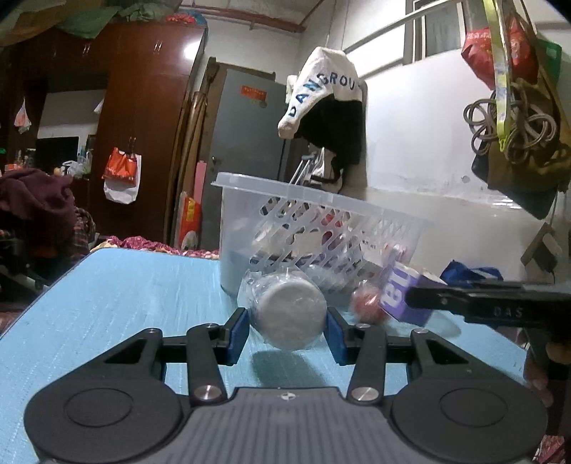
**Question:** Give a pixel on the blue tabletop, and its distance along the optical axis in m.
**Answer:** (118, 285), 0.242 metres

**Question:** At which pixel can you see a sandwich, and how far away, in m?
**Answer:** no sandwich visible

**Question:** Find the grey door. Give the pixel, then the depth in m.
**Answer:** (245, 150), 2.521 metres

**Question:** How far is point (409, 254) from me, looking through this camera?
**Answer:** approx. 0.328 metres

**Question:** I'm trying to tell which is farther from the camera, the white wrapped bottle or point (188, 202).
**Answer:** point (188, 202)

